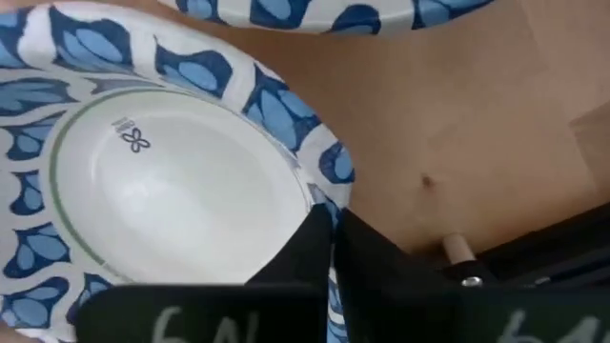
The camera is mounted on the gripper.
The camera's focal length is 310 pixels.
Q1. How far away does the point at x=271, y=100 sit from the point where this was shot in centimetres?
A1. 8.4 cm

Q2. How far into the scene is the point at x=513, y=201, counting from the camera in centimetres?
A2. 14.0 cm

Q3. Please compute the straight-line distance between the point at x=437, y=238 and the point at x=368, y=105. [centimetres]
A3. 8.0 cm

Q4. How far does the camera sit from the point at x=437, y=238 in centimetres?
A4. 15.5 cm

Q5. What distance is the point at x=368, y=105 from the camera at in centimetres?
A5. 12.2 cm

Q6. Please report the distance between the lens and the point at x=212, y=140. [centimetres]
A6. 13.6 cm

Q7. How far does the point at x=212, y=140 sit from the point at x=192, y=153 in centimetres?
A7. 1.3 cm

Q8. What is the distance between the camera and the point at x=192, y=153 in centimetres?
A8. 14.1 cm

